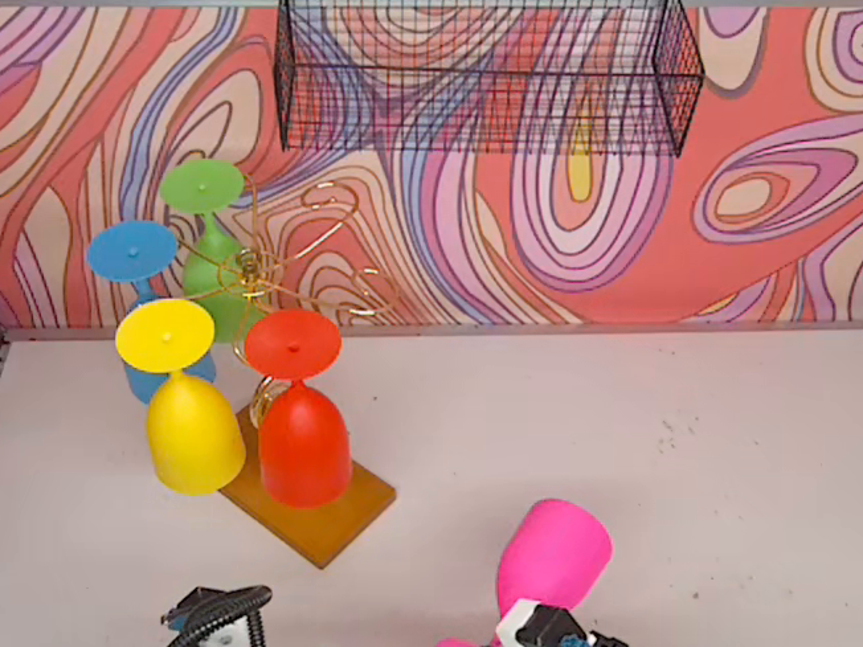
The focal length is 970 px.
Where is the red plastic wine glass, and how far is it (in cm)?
(305, 454), 85.1 cm
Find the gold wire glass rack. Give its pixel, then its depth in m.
(253, 281), 0.838 m
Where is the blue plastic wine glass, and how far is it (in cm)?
(135, 252), 82.4 cm
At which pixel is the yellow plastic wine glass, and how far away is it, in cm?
(196, 441), 82.8 cm
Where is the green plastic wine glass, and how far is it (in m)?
(215, 273), 0.838 m
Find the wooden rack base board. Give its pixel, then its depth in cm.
(323, 532), 102.7 cm
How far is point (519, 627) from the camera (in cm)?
61.3
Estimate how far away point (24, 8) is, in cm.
96.0
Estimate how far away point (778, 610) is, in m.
0.989
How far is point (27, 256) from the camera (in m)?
1.183
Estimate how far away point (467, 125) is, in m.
1.079
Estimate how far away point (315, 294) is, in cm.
124.0
